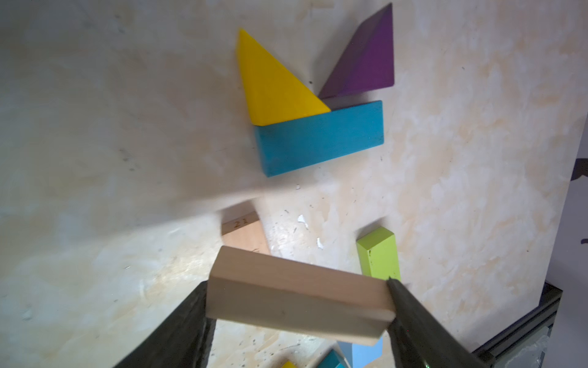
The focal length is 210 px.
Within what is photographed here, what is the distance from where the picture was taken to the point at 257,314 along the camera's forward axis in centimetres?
7.9

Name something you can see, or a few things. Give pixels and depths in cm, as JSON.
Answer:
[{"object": "teal bar", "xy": [318, 136], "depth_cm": 13.0}, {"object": "purple wedge", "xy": [366, 60], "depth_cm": 11.8}, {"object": "yellow wedge", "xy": [273, 86], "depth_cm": 10.2}]

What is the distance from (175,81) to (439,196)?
243 millimetres

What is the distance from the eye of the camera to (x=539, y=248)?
326 millimetres

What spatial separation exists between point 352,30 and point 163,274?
0.195m

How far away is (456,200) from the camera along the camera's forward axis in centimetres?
22.2

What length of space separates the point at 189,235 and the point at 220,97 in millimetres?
81

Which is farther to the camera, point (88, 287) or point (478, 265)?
point (478, 265)

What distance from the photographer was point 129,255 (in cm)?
11.9

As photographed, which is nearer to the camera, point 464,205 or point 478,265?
point 464,205

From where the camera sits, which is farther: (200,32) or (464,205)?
(464,205)

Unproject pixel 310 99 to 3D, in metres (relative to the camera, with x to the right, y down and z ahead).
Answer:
(0.008, -0.038, 0.110)

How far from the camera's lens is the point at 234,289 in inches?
2.99

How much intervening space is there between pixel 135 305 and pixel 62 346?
1.51 inches

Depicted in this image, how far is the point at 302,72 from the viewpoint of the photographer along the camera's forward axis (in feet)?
0.438

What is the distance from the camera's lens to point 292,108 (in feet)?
0.351

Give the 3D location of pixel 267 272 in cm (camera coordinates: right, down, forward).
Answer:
(-1.1, 3.5, 8.0)

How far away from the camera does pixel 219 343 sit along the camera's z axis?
15.2 centimetres
